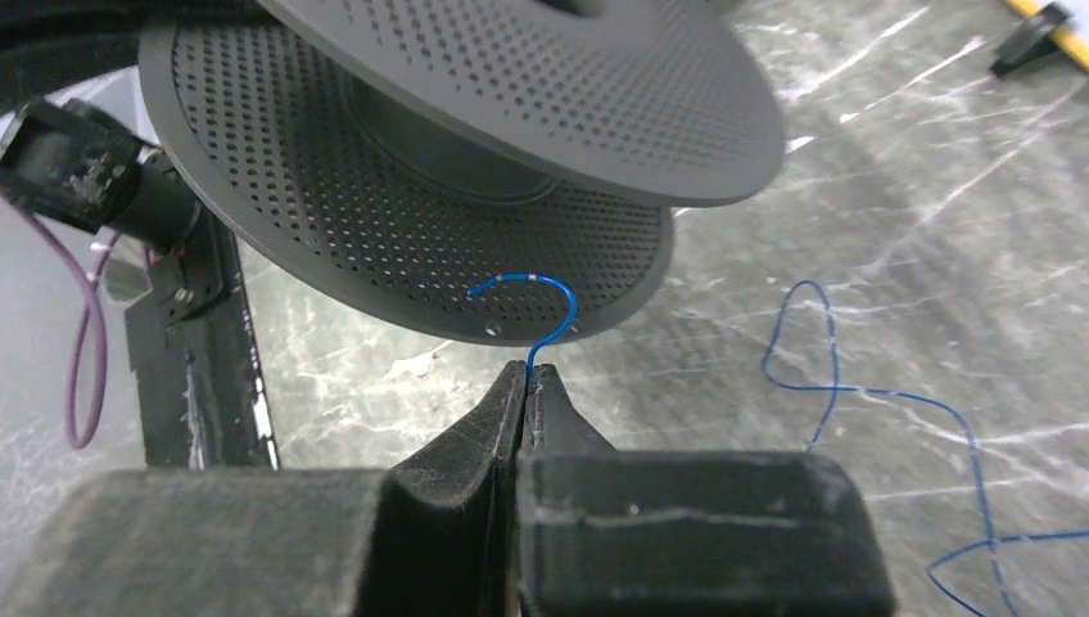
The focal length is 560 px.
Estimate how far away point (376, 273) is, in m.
0.155
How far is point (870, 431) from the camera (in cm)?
29.4
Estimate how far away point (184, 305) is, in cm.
47.6
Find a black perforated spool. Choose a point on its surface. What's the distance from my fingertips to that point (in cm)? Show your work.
Where the fingertips would meet: pixel (533, 376), depth ≈ 14.9 cm
Black perforated spool: pixel (361, 228), depth ≈ 16.1 cm
Ahead = object depth - fingertip depth = 16.1 - 14.9 = 1.2 cm
Right of the fingertips ≈ -5.0 cm
Down from the fingertips ≈ -4.1 cm
Total distance = √(ahead² + right² + down²) = √(1.2² + (-5.0)² + (-4.1)²) = 6.6 cm
